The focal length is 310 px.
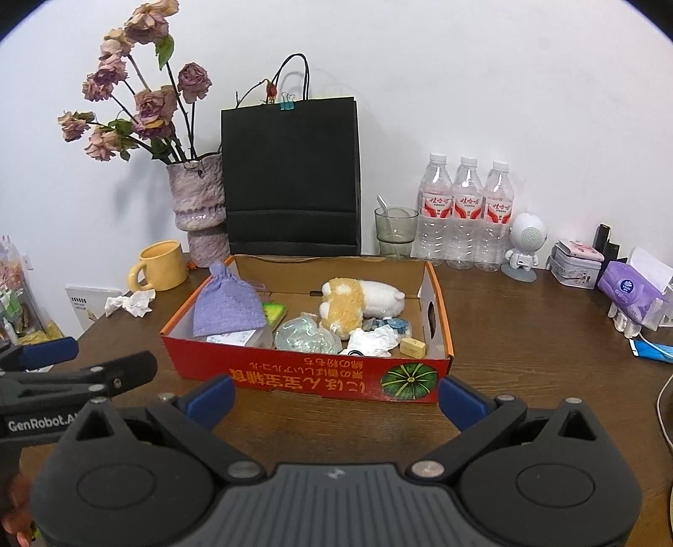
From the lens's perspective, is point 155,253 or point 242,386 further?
point 155,253

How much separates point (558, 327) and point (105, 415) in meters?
0.568

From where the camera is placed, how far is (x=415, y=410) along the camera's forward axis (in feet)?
1.056

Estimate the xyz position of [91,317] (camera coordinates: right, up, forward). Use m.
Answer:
(-1.016, -0.060, 1.003)

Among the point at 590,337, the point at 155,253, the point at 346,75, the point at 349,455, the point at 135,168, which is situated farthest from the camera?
the point at 135,168

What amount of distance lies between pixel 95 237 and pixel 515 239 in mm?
1194

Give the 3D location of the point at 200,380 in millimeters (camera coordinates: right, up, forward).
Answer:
(-173, -98, 360)

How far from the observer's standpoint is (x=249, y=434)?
0.987ft

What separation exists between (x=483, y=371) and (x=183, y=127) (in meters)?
0.748

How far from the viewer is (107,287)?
35.58 inches

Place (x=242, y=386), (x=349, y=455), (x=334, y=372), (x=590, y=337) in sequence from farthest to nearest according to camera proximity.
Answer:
1. (x=590, y=337)
2. (x=242, y=386)
3. (x=334, y=372)
4. (x=349, y=455)

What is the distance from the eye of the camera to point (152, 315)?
497 millimetres

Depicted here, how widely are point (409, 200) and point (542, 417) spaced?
0.597m

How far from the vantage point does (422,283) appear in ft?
1.622

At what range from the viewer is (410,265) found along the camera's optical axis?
0.482m

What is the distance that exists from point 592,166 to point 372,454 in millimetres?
711

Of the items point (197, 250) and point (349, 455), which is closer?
point (349, 455)

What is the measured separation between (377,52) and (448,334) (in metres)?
0.527

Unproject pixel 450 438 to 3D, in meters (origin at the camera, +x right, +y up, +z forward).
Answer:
(0.116, -0.140, 0.289)

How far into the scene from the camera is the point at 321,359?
305 mm

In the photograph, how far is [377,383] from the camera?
0.316 m

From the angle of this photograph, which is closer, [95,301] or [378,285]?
[378,285]

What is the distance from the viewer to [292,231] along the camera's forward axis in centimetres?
56.4
